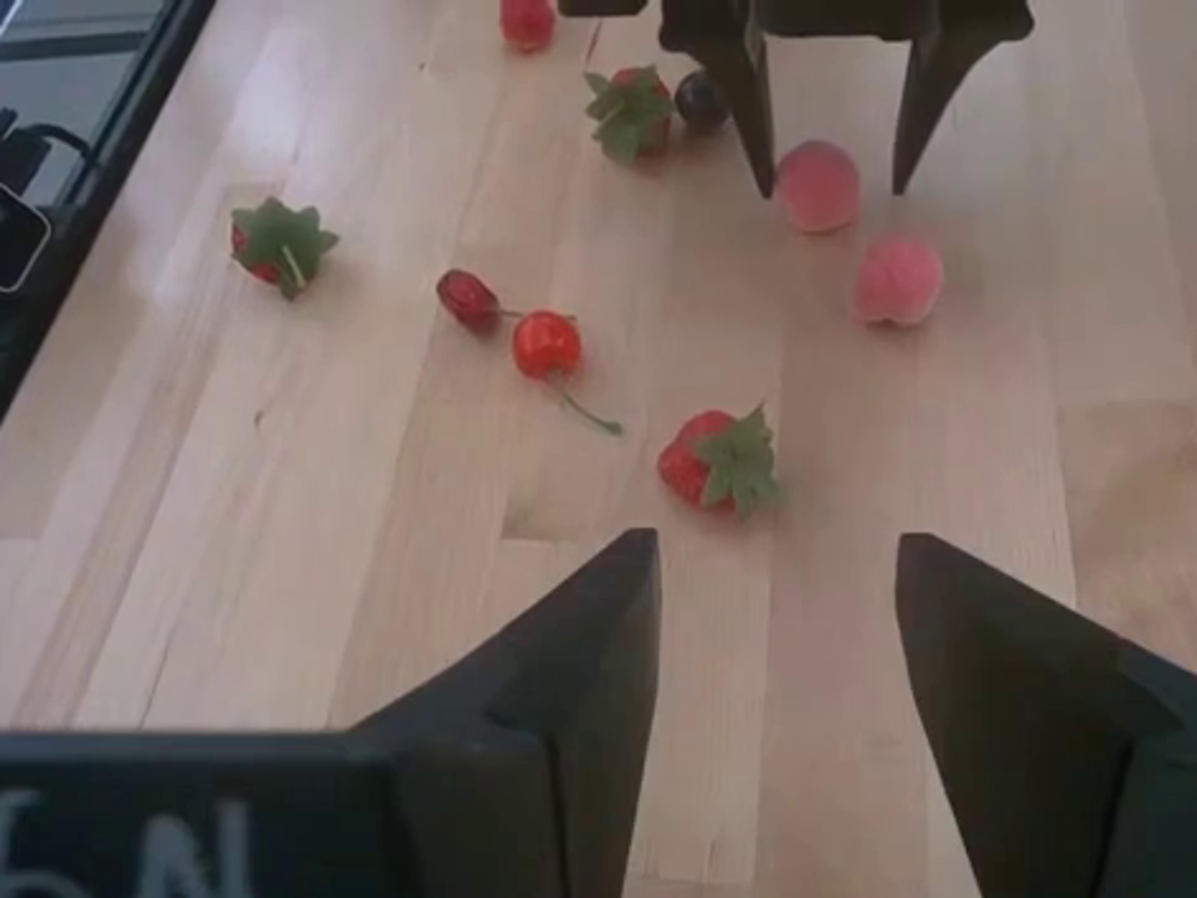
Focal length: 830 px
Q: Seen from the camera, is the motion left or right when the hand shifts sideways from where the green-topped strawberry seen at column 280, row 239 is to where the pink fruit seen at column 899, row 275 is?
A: right
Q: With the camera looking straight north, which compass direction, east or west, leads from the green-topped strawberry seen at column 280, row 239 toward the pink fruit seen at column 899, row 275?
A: east
